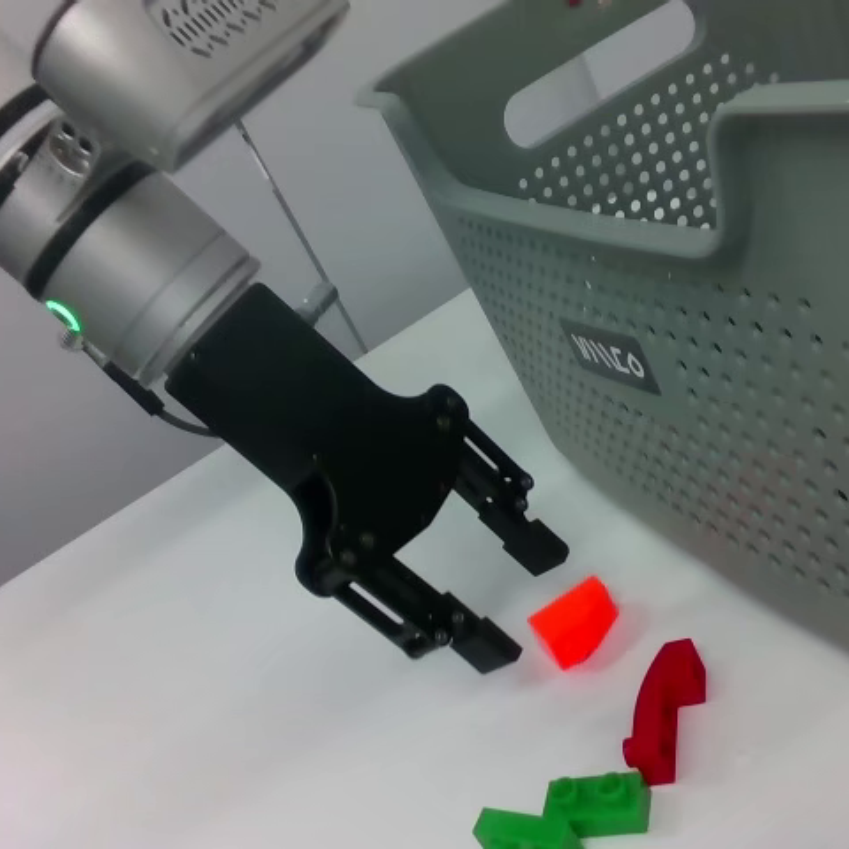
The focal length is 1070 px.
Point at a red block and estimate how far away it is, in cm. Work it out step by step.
Position in the image: (572, 627)
Edges: (562, 597), (596, 648)
Span in pixels = sqrt((596 - 562)**2 + (648 - 597)**2) = 61 px
Physical span ~ 2.3 cm
Depth = focal length * physical span / span in pixels = 1070 * 2.3 / 61 = 40.3 cm
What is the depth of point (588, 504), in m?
0.485
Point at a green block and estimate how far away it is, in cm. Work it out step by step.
Position in the image: (604, 805)
Edges: (545, 809), (649, 801)
Span in pixels = sqrt((649 - 545)**2 + (809 - 801)**2) = 104 px
Physical span ~ 3.3 cm
Depth = focal length * physical span / span in pixels = 1070 * 3.3 / 104 = 34.0 cm
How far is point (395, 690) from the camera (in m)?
0.439
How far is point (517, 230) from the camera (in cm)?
35.5
